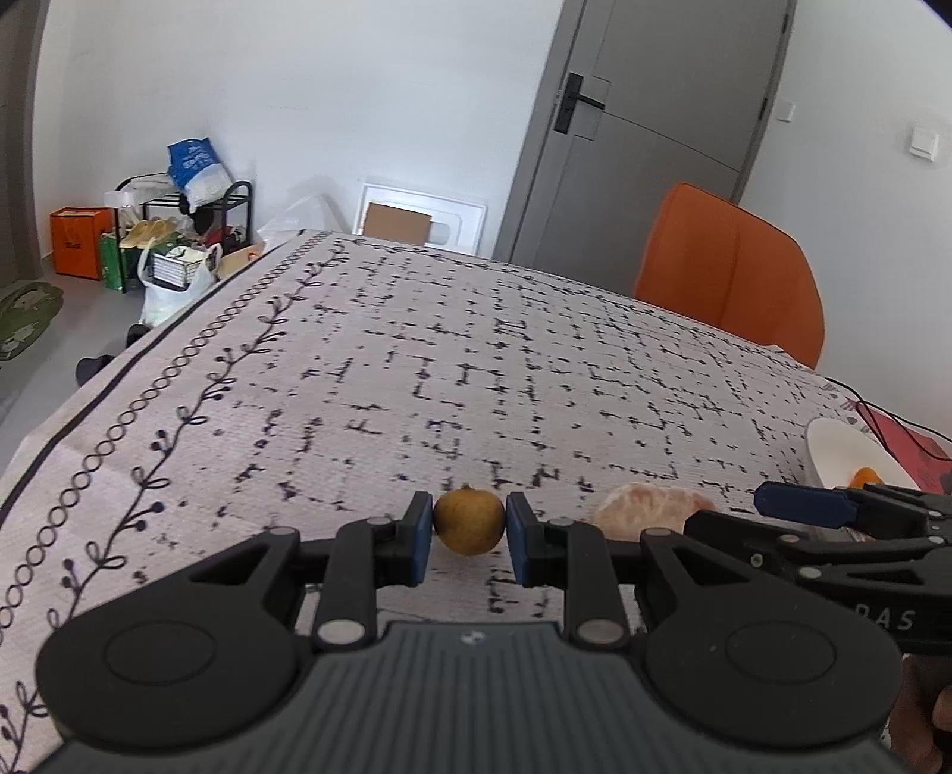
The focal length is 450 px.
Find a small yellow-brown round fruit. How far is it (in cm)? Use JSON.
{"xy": [469, 521], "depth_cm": 12.4}
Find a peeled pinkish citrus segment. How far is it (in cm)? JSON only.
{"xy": [649, 509], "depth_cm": 18.8}
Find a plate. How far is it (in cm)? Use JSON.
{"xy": [845, 447], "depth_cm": 26.6}
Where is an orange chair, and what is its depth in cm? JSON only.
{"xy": [732, 268], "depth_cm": 68.2}
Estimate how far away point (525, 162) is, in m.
1.366
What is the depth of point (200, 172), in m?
1.215
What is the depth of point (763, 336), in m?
0.705
